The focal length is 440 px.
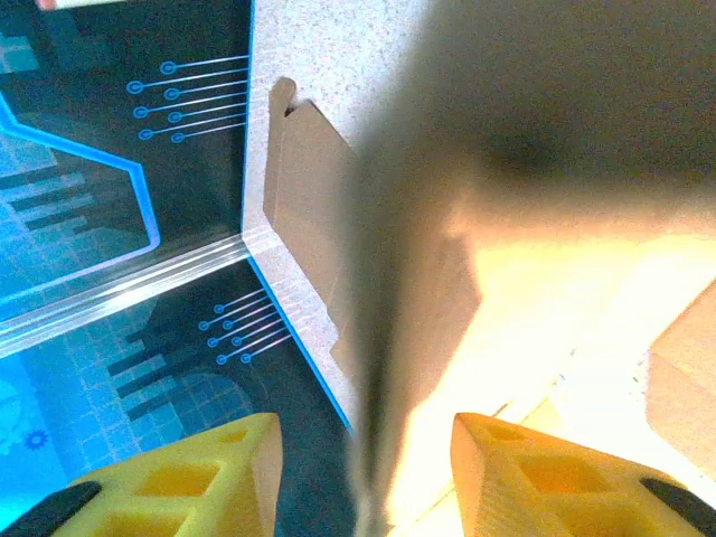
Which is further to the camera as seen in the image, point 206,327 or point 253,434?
point 206,327

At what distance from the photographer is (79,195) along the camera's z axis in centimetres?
57.6

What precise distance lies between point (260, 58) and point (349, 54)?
7.07 inches

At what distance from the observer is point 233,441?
7.8 centimetres

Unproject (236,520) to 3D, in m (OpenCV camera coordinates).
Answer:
(-0.018, 0.037, 0.065)

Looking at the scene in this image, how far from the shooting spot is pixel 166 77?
1.637ft

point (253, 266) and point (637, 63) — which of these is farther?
point (253, 266)

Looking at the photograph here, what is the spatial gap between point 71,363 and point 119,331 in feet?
0.28

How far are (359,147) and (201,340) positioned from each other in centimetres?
55.6

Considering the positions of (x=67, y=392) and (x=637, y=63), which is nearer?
(x=637, y=63)

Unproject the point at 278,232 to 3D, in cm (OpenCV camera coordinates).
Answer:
(-11.4, -5.7, 61.1)

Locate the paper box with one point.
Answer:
[470, 257]

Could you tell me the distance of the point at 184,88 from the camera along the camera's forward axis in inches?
20.58

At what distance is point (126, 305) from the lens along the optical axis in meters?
0.79

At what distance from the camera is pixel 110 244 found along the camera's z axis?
691mm

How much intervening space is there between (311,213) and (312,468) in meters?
0.47

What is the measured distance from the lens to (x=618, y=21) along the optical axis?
17.7 cm

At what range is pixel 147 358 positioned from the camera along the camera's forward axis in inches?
30.02
